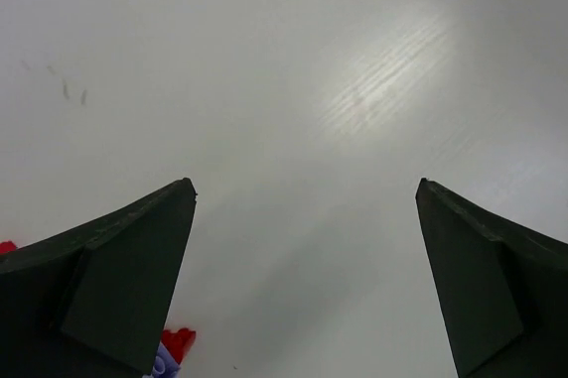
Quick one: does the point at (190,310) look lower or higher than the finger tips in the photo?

In the photo, the point at (190,310) appears lower than the finger tips.

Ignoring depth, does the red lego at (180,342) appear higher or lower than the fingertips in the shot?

In the shot, the red lego at (180,342) appears lower than the fingertips.

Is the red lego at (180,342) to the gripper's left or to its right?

That's left.

